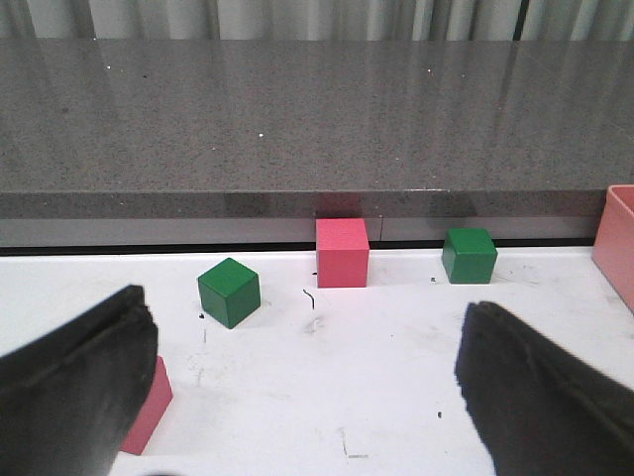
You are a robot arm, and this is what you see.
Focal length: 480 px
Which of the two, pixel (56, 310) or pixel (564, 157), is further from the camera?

pixel (564, 157)

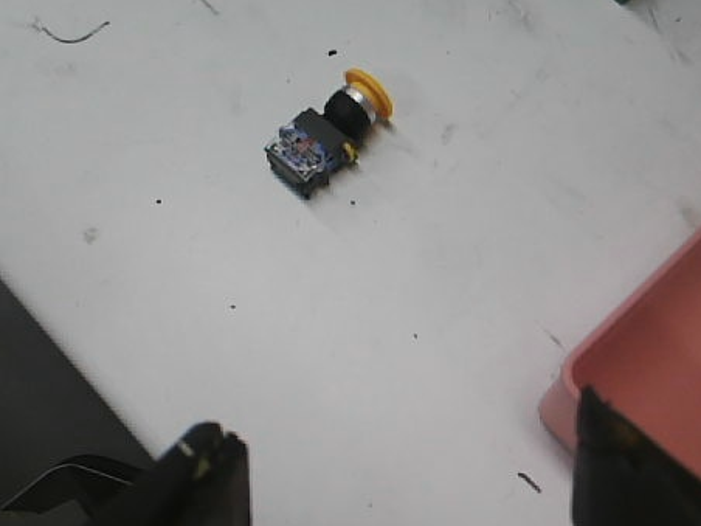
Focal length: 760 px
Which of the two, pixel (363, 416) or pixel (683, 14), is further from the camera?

pixel (683, 14)

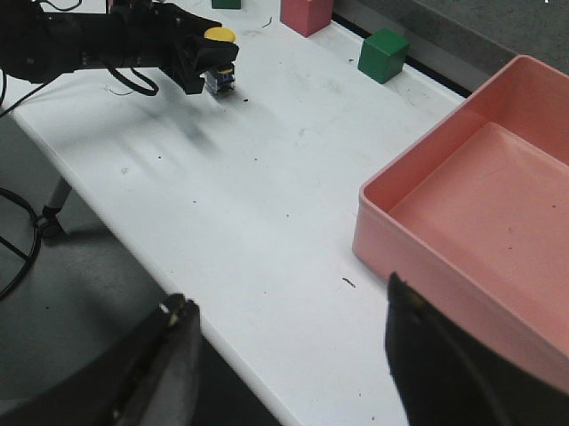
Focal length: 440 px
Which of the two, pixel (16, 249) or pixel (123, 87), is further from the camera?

pixel (16, 249)

